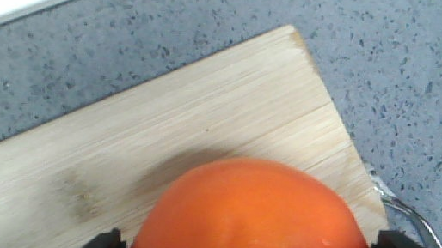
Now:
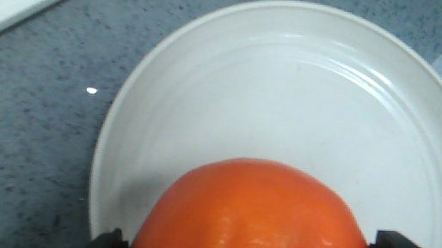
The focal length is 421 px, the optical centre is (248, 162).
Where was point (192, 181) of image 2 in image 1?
moved
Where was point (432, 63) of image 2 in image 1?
out of view
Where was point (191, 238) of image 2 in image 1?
moved
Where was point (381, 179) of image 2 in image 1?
out of view
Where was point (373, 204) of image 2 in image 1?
out of view
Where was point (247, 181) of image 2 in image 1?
moved
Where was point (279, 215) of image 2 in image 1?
moved
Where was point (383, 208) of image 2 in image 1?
out of view
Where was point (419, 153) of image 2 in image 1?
out of view
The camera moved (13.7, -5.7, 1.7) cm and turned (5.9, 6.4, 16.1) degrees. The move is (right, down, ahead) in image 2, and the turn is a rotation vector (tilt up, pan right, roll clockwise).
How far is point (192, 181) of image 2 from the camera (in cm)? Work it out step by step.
In image 1: it moved, so can't triangulate
Depth ≈ 10.6 cm
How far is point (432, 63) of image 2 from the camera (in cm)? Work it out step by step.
In image 1: out of view, so can't triangulate
Depth ≈ 27.0 cm
